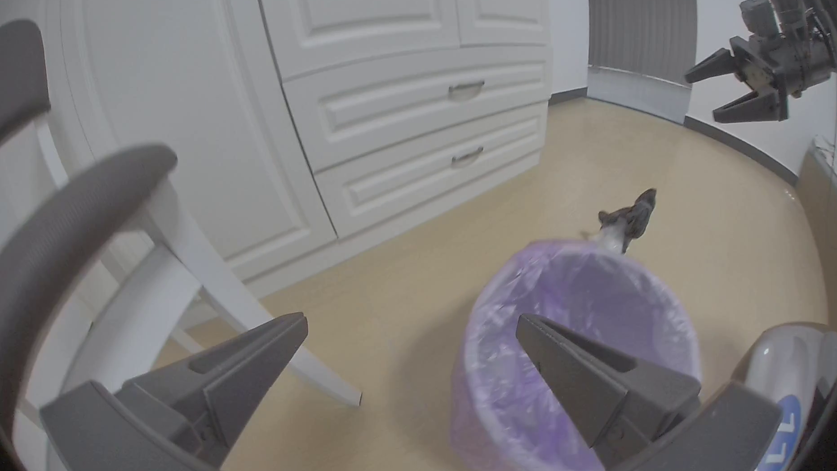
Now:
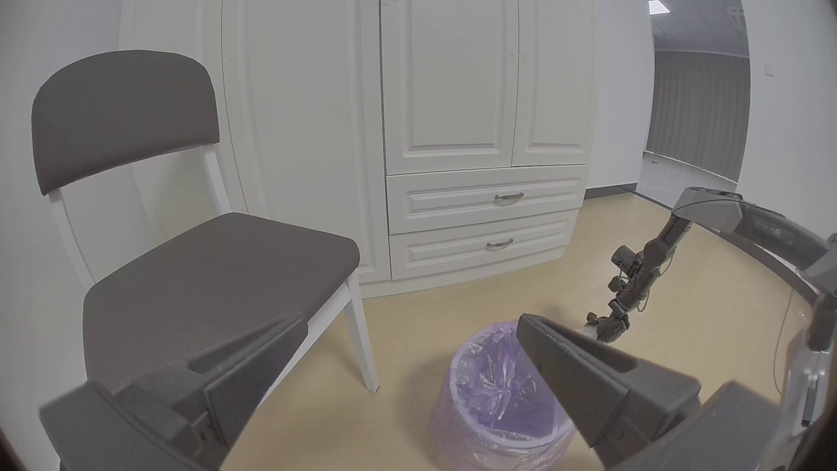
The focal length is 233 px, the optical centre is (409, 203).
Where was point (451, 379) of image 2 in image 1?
[481, 397]
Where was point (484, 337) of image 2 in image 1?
[513, 283]
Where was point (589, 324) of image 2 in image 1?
[605, 225]
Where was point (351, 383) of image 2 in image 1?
[322, 400]
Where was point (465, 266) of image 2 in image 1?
[431, 195]
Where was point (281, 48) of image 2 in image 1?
out of view
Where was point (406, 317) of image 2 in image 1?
[373, 283]
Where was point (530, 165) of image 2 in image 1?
[484, 43]
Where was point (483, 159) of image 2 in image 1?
[421, 36]
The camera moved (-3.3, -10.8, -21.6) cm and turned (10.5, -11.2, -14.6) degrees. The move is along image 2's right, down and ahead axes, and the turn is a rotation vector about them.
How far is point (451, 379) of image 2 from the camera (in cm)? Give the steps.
Same point in image 1: (481, 397)
Lens distortion: too large to triangulate
Depth by eye ≈ 31.2 cm
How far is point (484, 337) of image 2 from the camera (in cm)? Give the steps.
Same point in image 1: (513, 283)
Lens distortion: too large to triangulate
Depth by eye ≈ 37.7 cm
